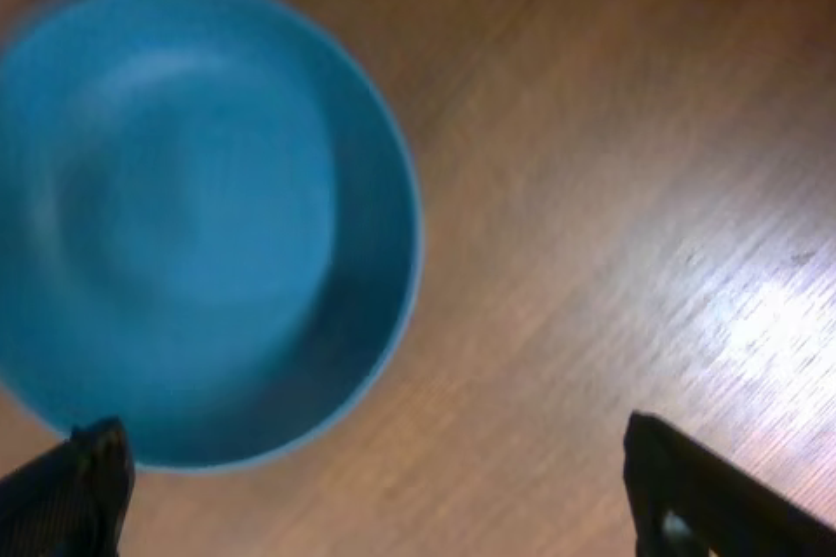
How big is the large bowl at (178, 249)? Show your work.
Physical size ≈ 19.9 cm
Edge pixels: (4, 47), (356, 399)
Size in pixels = √((356 - 4)² + (399 - 47)²) = 498 px
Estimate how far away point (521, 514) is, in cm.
27.5
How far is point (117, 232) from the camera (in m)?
0.27
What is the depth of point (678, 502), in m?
0.07
